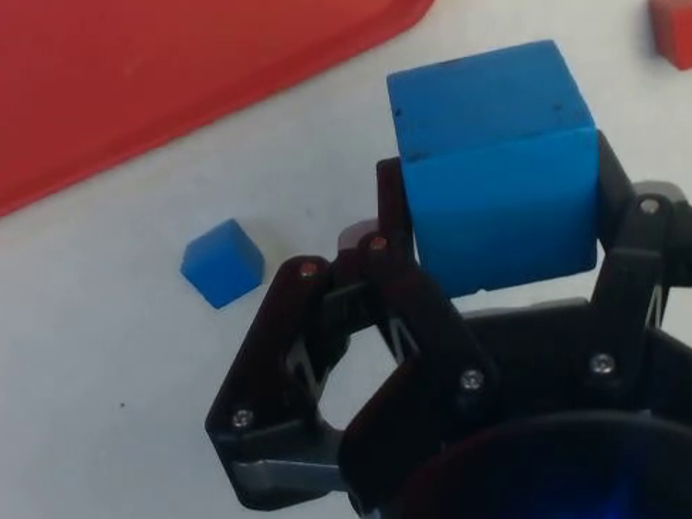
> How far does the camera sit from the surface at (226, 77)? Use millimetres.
Roughly 414 millimetres.
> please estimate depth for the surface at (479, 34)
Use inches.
That's 16.0 inches.
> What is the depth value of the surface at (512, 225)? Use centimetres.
The depth is 20.4 centimetres.
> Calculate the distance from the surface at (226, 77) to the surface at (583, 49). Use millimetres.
It's about 168 millimetres.
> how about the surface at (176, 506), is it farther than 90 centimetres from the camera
no
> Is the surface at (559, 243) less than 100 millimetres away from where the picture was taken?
no
